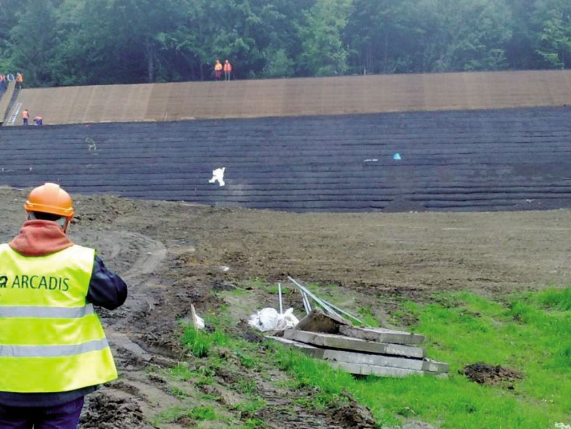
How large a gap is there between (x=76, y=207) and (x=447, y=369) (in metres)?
18.2

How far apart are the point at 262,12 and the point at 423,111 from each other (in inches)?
759

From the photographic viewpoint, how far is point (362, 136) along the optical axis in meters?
32.2

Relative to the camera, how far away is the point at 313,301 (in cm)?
1368

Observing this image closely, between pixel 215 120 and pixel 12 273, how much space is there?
103 feet

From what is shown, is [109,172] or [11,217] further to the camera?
[109,172]

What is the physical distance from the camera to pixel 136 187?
29.2 m

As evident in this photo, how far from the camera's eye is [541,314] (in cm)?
1348

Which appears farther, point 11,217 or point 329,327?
point 11,217

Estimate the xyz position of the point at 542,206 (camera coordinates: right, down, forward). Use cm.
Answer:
(783, -23, 2665)

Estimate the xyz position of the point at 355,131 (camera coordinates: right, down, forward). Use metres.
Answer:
(2.61, -3.10, 32.65)

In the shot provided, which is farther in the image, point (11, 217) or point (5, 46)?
point (5, 46)

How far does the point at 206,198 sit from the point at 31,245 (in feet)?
80.7

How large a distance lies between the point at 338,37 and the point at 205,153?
2487 cm

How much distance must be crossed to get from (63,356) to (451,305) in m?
11.4

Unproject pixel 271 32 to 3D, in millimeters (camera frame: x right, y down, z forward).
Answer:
(-835, -10785, 51932)

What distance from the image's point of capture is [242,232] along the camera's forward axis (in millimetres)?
23147

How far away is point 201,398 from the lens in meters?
7.45

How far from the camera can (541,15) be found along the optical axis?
174 ft

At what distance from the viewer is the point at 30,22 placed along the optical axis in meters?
54.8

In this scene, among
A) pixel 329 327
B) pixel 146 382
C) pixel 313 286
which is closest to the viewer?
pixel 146 382

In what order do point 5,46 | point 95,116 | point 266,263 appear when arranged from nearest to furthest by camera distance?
point 266,263 < point 95,116 < point 5,46

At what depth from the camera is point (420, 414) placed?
822 cm
